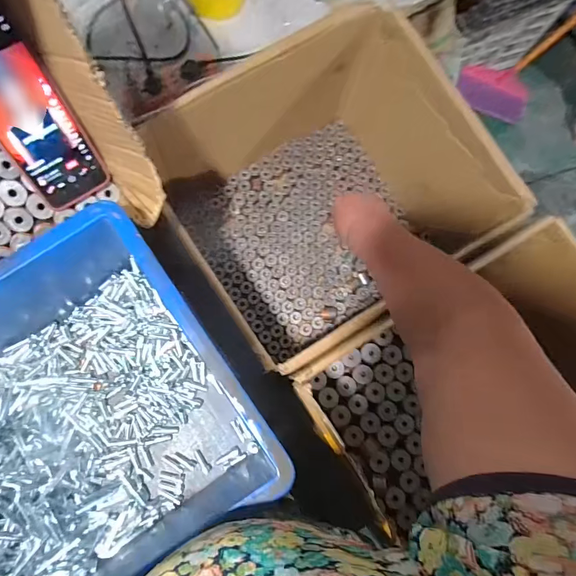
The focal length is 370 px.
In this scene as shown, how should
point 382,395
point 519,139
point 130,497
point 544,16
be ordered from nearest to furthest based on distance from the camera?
1. point 130,497
2. point 382,395
3. point 544,16
4. point 519,139

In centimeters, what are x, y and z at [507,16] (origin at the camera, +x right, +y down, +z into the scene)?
(69.8, -85.5, 139.2)

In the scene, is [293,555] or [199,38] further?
[199,38]

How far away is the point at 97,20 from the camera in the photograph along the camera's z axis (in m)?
0.778

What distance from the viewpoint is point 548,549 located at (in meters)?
0.154

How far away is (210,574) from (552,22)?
77.99 inches

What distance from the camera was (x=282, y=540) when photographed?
22.0 cm

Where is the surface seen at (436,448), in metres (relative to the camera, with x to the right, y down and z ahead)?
(0.109, 0.122, 0.269)

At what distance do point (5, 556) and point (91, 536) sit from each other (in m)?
0.079

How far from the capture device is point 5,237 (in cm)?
41.2

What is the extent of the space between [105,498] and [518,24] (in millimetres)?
1894

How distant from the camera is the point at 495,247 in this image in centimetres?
51.0

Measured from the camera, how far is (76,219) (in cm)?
32.3

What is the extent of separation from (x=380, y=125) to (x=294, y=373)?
24.26 inches

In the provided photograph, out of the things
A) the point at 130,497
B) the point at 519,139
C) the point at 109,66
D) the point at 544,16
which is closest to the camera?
the point at 130,497

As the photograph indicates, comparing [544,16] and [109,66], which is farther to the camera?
[544,16]

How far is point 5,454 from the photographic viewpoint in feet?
1.154

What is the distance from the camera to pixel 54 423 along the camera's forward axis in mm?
380

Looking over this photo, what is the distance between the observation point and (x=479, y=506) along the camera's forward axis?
186 mm

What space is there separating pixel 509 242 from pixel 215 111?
45.4 cm

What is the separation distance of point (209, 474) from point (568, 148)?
1.934 meters

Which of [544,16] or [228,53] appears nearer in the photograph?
[228,53]

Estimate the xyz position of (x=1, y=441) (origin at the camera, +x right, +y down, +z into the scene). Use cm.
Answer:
(-31.4, 16.9, 35.9)
